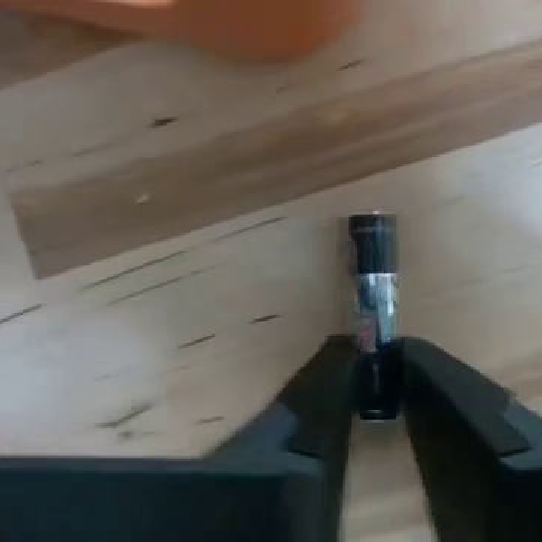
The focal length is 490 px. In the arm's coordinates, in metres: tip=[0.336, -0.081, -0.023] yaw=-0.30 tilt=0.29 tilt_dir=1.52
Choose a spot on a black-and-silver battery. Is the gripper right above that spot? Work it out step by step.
Black-and-silver battery: pixel (374, 238)
Going straight down, the gripper lands at: (383, 360)
Gap right in the picture ≈ -0.002 m
Gap up in the picture ≈ 0.027 m
Picture right, in the arm's axes = (cos(yaw), sin(yaw)) = (cos(-0.30), sin(-0.30)) = (0.955, -0.296)
Picture up, in the arm's axes = (-sin(yaw), cos(yaw)) = (0.296, 0.955)
Move = gap right · picture right + gap up · picture up = -0.002 · (0.955, -0.296) + 0.027 · (0.296, 0.955) = (0.006, 0.026) m
Target = tip + move = (0.336, -0.081) + (0.006, 0.026) = (0.342, -0.055) m
Length of the move = √(0.006² + 0.026²) = 0.027 m
Lined up (within 0.02 m)? 0.027 ≥ 0.02, so no
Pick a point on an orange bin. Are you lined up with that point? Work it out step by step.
Orange bin: pixel (267, 30)
Going straight down, the gripper lands at: (383, 360)
Gap right in the picture ≈ -0.023 m
Gap up in the picture ≈ 0.067 m
Picture right, in the arm's axes = (cos(yaw), sin(yaw)) = (cos(-0.30), sin(-0.30)) = (0.955, -0.296)
Picture up, in the arm's axes = (-sin(yaw), cos(yaw)) = (0.296, 0.955)
Move = gap right · picture right + gap up · picture up = -0.023 · (0.955, -0.296) + 0.067 · (0.296, 0.955) = (-0.002, 0.071) m
Target = tip + move = (0.336, -0.081) + (-0.002, 0.071) = (0.334, -0.010) m
Length of the move = √((-0.002)² + 0.071²) = 0.071 m
Lined up (within 0.02 m)? 0.071 ≥ 0.02, so no
